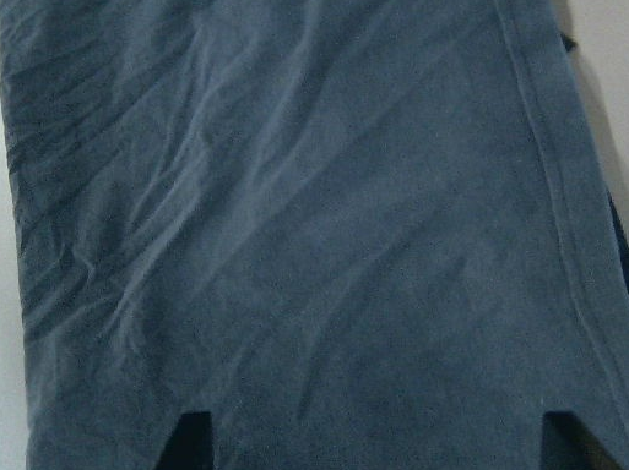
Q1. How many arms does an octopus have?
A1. An octopus has eight arms.

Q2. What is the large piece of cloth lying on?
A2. The cloth is lying on a pale, off-white surface.

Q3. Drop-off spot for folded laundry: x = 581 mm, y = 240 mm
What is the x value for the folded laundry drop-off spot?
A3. 581 mm

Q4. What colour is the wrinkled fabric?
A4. Dark greyish blue

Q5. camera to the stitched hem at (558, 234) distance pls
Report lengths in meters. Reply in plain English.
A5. Roughly 0.240m from the viewpoint.

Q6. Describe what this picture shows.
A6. A close-up view from above of a creased blue-grey piece of fabric spread on a pale surface, with two dark gripper tips at the bottom edge.

